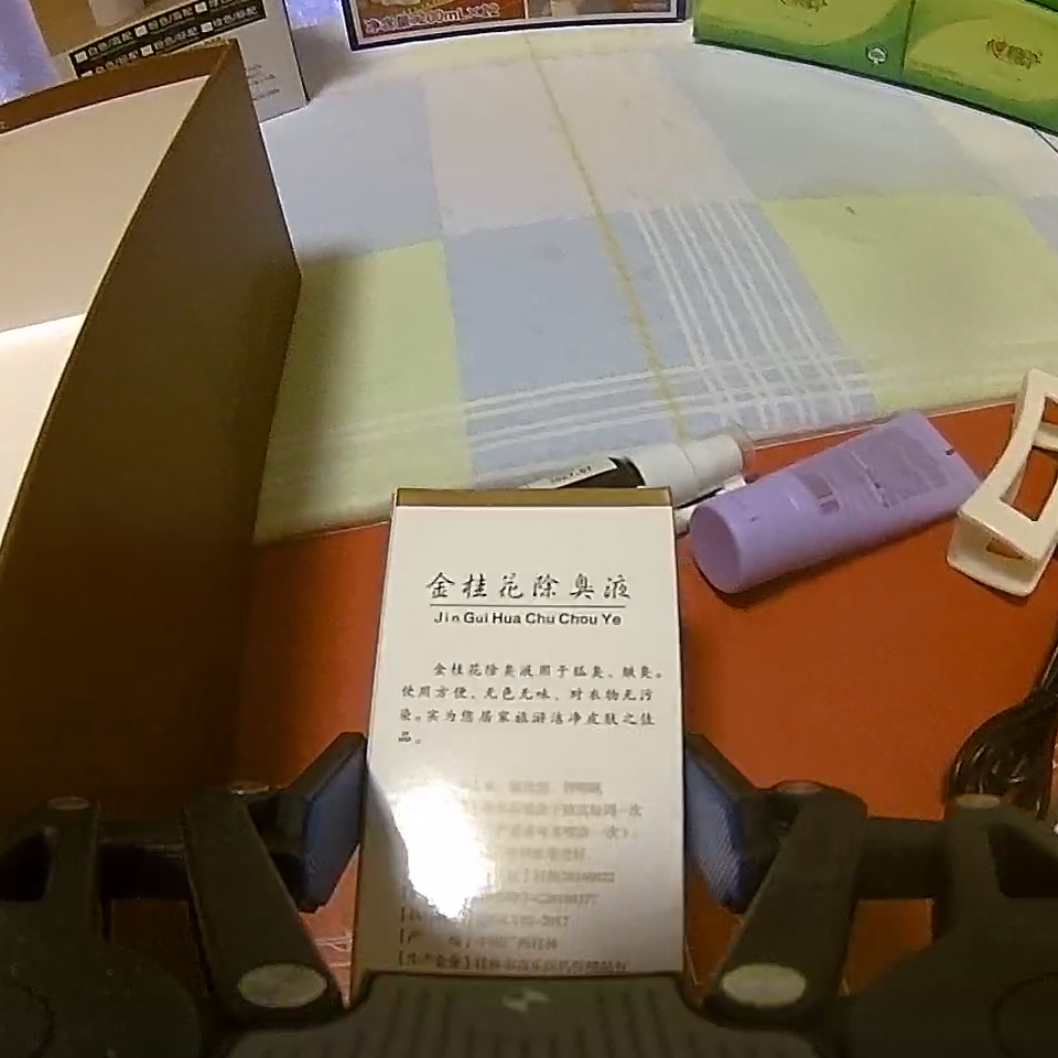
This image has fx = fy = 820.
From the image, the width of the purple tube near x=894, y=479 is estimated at 3.1 centimeters.
